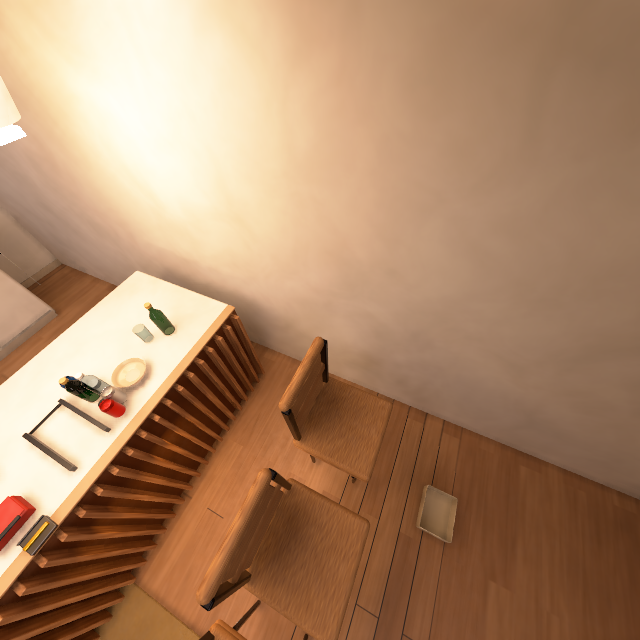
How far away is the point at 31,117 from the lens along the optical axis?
1.579m

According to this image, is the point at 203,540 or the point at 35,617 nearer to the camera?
the point at 35,617

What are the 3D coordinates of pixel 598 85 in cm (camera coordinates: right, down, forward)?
(63.3, -53.3, 62.2)

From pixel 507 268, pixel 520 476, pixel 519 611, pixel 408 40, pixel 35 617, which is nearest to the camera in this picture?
pixel 408 40

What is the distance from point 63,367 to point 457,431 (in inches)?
107.34

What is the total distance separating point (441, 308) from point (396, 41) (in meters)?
0.996

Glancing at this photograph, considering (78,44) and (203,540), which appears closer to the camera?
(78,44)

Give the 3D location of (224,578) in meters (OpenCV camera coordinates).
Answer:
(-0.306, 0.828, 0.877)

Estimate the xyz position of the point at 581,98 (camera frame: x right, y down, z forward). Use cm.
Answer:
(61.8, -52.4, 64.7)

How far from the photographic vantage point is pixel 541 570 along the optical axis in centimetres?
168.9

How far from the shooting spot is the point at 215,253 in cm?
182.9

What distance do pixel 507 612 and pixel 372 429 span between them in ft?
4.505

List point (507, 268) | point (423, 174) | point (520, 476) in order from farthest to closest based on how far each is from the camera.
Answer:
point (520, 476) > point (507, 268) > point (423, 174)

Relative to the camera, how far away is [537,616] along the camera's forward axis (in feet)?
5.172

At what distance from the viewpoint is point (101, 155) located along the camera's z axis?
1.567 metres

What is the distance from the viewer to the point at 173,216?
171.6 cm

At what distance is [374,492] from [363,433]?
2.658 ft

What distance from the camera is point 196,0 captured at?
825 millimetres

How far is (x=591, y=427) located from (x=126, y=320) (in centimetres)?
285.0

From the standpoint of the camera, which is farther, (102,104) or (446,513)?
(446,513)

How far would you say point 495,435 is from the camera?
6.781 ft

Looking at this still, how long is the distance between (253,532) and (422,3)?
165.9 centimetres

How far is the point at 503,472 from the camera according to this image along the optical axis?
2.003 meters
